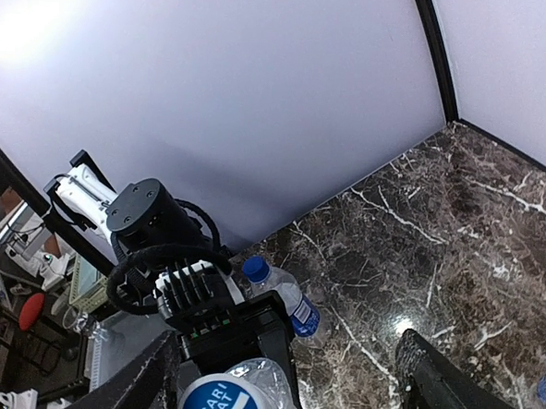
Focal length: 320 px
Which direction, right or left, takes the gripper farther from the blue cap at column 255, row 268?
right
Gripper fingertips to the blue-capped bottle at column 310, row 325, straight line: at most 30 inches?
yep
